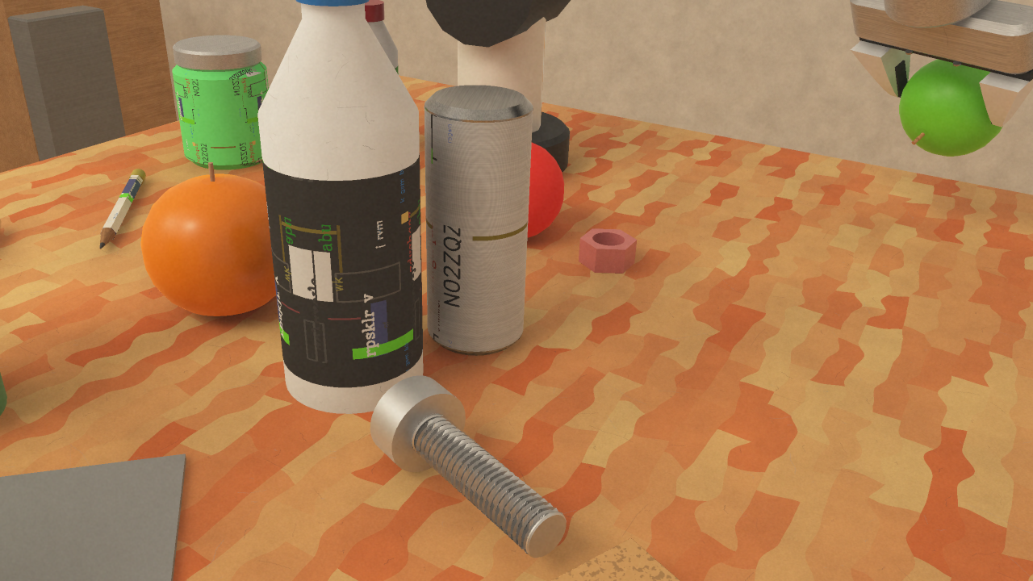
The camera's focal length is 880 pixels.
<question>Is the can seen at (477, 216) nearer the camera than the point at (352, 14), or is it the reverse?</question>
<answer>the point at (352, 14)</answer>
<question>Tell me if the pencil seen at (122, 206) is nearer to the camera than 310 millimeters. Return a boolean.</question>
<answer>false</answer>
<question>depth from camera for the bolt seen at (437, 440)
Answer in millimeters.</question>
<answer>360 millimeters</answer>
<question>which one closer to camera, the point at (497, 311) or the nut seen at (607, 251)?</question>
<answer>the point at (497, 311)</answer>
